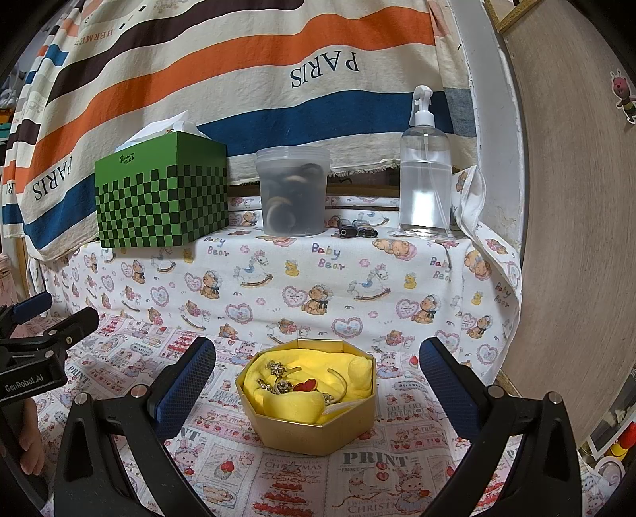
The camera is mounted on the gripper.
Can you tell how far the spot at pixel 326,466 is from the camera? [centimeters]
13.7 centimeters
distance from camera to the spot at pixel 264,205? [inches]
11.2 inches
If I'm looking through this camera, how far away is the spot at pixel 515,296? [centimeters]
21.4 centimeters
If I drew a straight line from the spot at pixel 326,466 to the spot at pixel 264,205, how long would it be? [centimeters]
27.8 centimeters
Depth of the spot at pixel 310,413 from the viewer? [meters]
0.149 meters
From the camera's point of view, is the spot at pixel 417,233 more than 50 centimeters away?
nope
